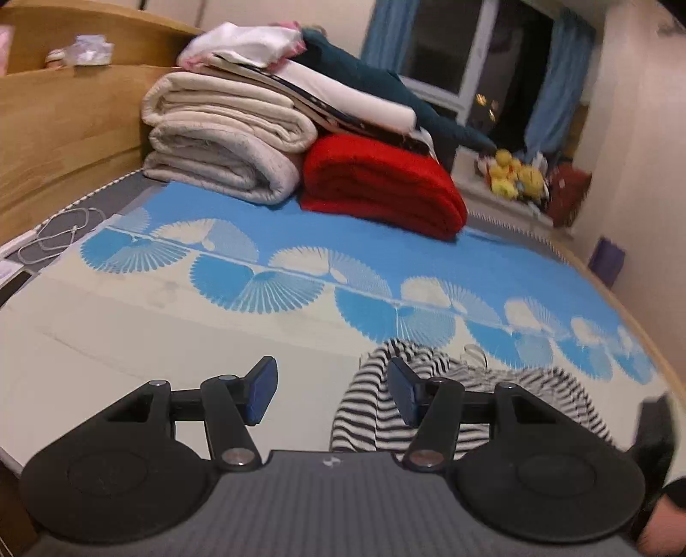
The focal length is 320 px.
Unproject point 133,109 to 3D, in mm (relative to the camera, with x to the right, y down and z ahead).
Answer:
(-694, -614, 815)

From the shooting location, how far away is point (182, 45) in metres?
0.922

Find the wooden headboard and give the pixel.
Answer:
(64, 124)

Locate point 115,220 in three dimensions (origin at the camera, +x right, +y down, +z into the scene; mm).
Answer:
(-586, -176, 694)

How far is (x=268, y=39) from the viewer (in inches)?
32.34

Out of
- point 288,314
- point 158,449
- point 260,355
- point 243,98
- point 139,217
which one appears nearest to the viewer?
point 158,449

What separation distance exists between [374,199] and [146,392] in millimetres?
1013

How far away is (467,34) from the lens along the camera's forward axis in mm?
1691

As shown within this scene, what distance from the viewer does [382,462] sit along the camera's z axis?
58 mm

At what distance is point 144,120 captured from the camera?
34.91 inches

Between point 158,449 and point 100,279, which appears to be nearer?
point 158,449

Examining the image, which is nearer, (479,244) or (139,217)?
(139,217)

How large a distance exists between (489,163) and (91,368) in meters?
2.057

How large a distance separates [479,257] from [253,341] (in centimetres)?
88.9

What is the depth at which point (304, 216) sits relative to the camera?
97.9 centimetres

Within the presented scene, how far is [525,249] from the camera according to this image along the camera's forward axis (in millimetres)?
1316

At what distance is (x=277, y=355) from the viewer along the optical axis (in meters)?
0.492

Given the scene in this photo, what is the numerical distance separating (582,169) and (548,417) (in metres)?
2.172
